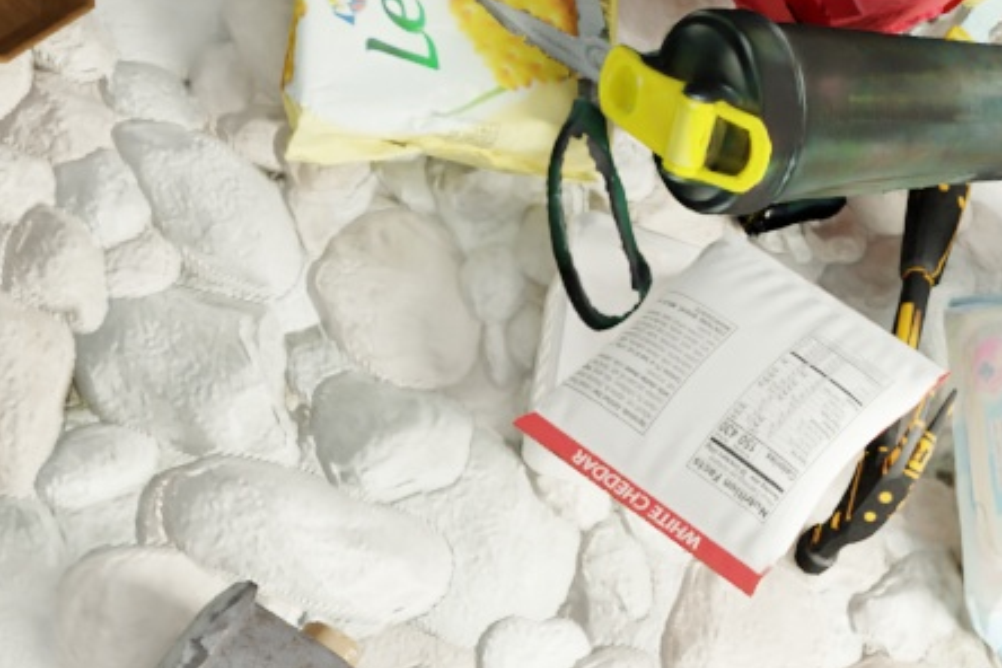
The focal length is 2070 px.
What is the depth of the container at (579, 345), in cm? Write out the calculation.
Endpoints: (686, 239), (545, 498)
Physical span ≈ 13.6 cm
Span in pixels = √((686 − 545)² + (498 − 239)²) = 295 px
Depth = focal length × physical span ÷ span in pixels = 2070 × 13.6 ÷ 295 = 95.4 cm
